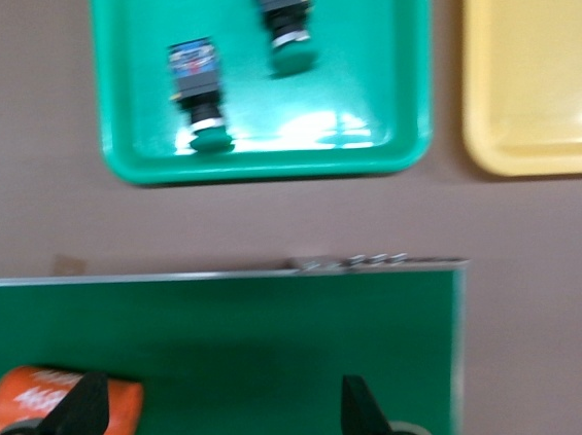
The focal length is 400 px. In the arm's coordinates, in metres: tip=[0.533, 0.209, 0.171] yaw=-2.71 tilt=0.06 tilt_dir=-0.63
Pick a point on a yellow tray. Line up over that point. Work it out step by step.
Yellow tray: at (523, 35)
Where the gripper would land: (242, 318)
Error right in the image ≈ 0.224 m
Error up in the image ≈ 0.209 m
Image right, in the arm's axes = (cos(yaw), sin(yaw)) = (cos(-2.71), sin(-2.71)) = (-0.908, -0.418)
Image up, in the arm's axes = (-sin(yaw), cos(yaw)) = (0.418, -0.908)
Move = error right × image right + error up × image up = 0.224 × (-0.908, -0.418) + 0.209 × (0.418, -0.908) = (-0.116, -0.283) m
Target = tip + move = (0.533, 0.209) + (-0.116, -0.283) = (0.417, -0.074) m
Length of the move = √((-0.116)² + (-0.283)²) = 0.306 m
Already lined up (within 0.02 m)? 0.306 ≥ 0.02, so no
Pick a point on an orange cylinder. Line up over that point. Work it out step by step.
Orange cylinder: at (29, 392)
Where the gripper would land: (242, 318)
Error right in the image ≈ -0.138 m
Error up in the image ≈ -0.044 m
Image right, in the arm's axes = (cos(yaw), sin(yaw)) = (cos(-2.71), sin(-2.71)) = (-0.908, -0.418)
Image up, in the arm's axes = (-sin(yaw), cos(yaw)) = (0.418, -0.908)
Move = error right × image right + error up × image up = -0.138 × (-0.908, -0.418) + (-0.044) × (0.418, -0.908) = (0.107, 0.098) m
Target = tip + move = (0.533, 0.209) + (0.107, 0.098) = (0.640, 0.307) m
Length of the move = √(0.107² + 0.098²) = 0.145 m
Already lined up (within 0.02 m)? 0.145 ≥ 0.02, so no
